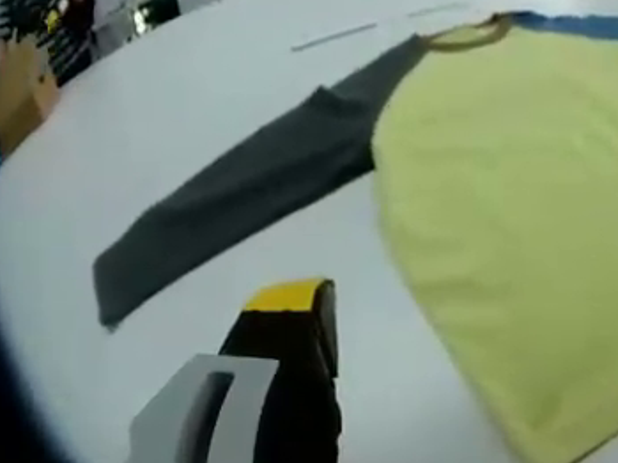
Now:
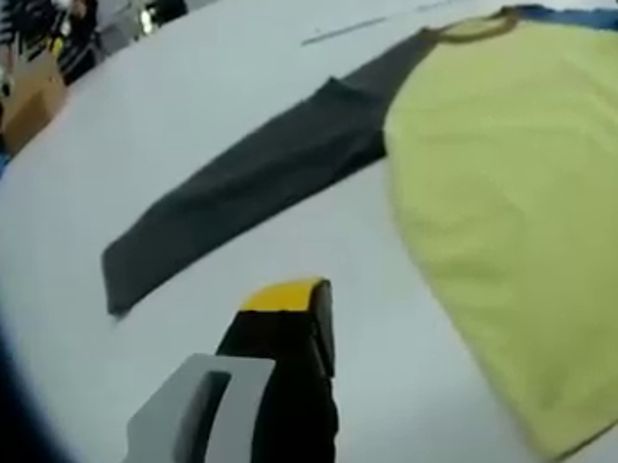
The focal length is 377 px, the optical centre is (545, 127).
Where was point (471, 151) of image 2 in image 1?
[462, 164]
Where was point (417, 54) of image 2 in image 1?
[406, 62]
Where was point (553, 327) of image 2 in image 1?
[544, 345]
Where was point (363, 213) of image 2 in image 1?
[353, 227]
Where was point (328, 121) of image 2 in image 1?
[317, 131]
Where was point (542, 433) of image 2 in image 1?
[533, 452]
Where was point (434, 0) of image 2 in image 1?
[426, 6]
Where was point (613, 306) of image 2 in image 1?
[605, 323]
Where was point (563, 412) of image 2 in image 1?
[555, 430]
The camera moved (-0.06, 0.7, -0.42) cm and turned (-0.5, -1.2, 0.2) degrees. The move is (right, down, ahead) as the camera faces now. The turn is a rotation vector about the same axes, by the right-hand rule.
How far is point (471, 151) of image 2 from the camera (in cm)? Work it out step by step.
In image 1: (462, 164)
Lens distortion: small
With the camera's turn undone = (462, 164) rotated by (0.5, 1.2, -0.2) degrees = (470, 161)
Shift in y = 161 - 151 = 10 px
Pixels from centre = 161 - 127 = 34 px
Depth = (focal length * move down - pixels from centre * move ahead) / shift = (377 * 0.7 - 34 * (-0.42)) / 10 = (263.9 - (-14.28)) / 10 = 278.18 / 10 = 27.8 cm
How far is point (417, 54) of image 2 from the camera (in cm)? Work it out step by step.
In image 1: (406, 62)
Lens distortion: too large to triangulate
Depth by eye: about 40.4 cm
